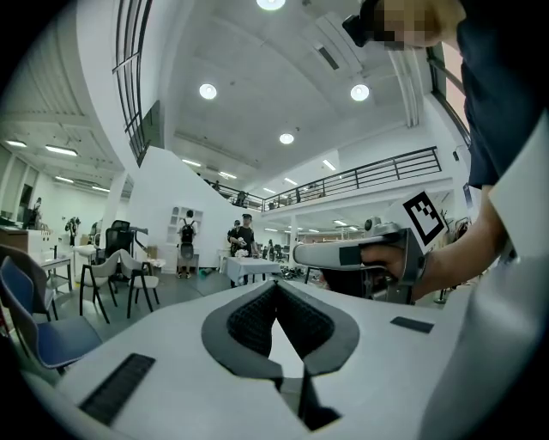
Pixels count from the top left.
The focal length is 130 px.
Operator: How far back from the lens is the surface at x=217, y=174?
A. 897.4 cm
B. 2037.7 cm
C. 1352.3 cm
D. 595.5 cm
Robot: A
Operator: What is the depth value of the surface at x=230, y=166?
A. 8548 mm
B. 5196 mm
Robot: A
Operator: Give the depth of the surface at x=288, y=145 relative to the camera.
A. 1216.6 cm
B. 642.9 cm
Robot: B
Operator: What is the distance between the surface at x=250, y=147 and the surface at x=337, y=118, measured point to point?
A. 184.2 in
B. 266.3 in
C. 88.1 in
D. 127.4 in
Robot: A
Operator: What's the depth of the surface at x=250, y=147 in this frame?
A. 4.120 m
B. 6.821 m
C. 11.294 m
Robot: B
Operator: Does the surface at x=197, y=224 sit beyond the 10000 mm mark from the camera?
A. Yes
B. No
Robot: B
